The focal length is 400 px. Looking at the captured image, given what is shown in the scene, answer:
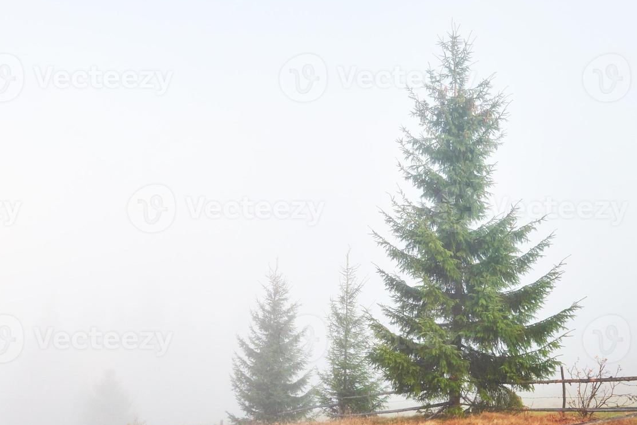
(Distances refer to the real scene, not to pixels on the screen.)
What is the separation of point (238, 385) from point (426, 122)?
18682mm

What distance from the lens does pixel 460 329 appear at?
12365 millimetres

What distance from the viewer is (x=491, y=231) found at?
1285 centimetres

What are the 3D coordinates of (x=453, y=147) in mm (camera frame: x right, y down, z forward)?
(4934, -2351, 14164)

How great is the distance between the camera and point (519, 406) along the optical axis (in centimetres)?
1231

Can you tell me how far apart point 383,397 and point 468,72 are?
605 inches

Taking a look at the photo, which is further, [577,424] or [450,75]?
[450,75]

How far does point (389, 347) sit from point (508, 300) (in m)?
4.20

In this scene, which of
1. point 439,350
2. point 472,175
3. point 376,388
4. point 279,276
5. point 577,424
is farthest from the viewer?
point 279,276

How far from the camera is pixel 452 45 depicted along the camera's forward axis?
15.2 m

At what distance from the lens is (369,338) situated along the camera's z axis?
56.8 feet

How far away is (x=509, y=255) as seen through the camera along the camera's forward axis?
12624mm

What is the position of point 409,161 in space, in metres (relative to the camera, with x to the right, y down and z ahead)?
(3.48, -1.91, 14.84)

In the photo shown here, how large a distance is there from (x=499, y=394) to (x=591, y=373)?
9.35 feet

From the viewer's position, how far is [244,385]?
23.7 m

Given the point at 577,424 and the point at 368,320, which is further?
the point at 368,320

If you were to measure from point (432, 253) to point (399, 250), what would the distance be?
1.25 metres

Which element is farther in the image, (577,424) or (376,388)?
(376,388)

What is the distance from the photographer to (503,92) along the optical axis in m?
14.1

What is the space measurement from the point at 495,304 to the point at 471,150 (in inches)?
223

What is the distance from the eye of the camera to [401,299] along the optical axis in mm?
13608

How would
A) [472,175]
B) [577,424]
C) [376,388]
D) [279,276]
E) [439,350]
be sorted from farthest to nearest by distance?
[279,276], [376,388], [472,175], [439,350], [577,424]

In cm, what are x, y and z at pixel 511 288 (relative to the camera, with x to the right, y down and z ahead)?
(654, 259, 1291)
